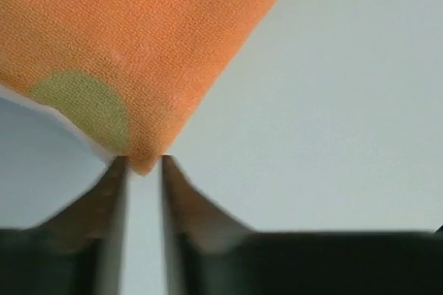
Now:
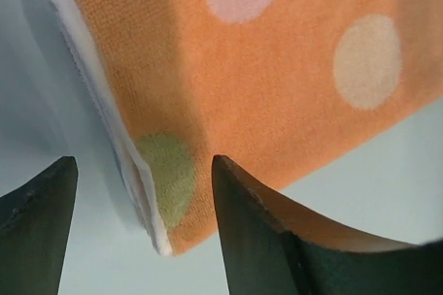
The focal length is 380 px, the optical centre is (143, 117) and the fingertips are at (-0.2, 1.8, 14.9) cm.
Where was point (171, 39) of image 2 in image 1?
out of view
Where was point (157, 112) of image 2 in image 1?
[31, 58]
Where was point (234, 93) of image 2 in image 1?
out of view
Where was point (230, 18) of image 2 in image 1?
out of view
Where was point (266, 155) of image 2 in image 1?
[184, 35]
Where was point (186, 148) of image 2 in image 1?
[89, 74]
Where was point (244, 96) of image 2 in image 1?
out of view
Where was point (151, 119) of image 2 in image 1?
[30, 68]
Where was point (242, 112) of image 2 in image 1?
[123, 8]
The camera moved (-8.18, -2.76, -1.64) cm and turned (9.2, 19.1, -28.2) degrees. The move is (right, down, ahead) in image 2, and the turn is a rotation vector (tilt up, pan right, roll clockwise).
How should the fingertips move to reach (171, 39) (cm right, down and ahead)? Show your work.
Match in image 1: out of view, so can't triangulate
Depth ≈ 13.4 cm
Right of the camera = (x - centre x) · depth / focal length = (171 - 143) · 13.4 / 380 = 1.0 cm
Down from the camera = (y - centre y) · depth / focal length = (39 - 117) · 13.4 / 380 = -2.8 cm
From the fingertips = (right, down, depth) - fingertips = (1.0, -2.8, 13.4) - (-0.2, 1.8, 14.9) = (1.2, -4.6, -1.5) cm
Is that point where the fingertips would close? no
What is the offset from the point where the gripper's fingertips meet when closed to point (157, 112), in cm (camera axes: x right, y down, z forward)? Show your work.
Match in image 1: (31, 58)
Lens distortion: small
With the camera's turn undone = (31, 58) rotated by (-9.2, -19.1, 28.2) degrees = (-83, 28)
Parallax in x = -83 - 157 = -240 px
Pixels from centre = -83 - 143 = -226 px
Depth = (focal length · move right - pixels from centre · move ahead) / parallax = (380 · (-8.18) - (-226) · (-1.64)) / (-240) = (-3108.4 - 370.64) / (-240) = -3479.04 / (-240) = 14.5 cm
Right of the camera = (x - centre x) · depth / focal length = (157 - 143) · 14.5 / 380 = 0.5 cm
Down from the camera = (y - centre y) · depth / focal length = (112 - 117) · 14.5 / 380 = -0.2 cm
From the fingertips = (right, down, depth) - fingertips = (0.5, -0.2, 14.5) - (-0.2, 1.8, 14.9) = (0.7, -2.0, -0.4) cm
Is that point where the fingertips would close? maybe
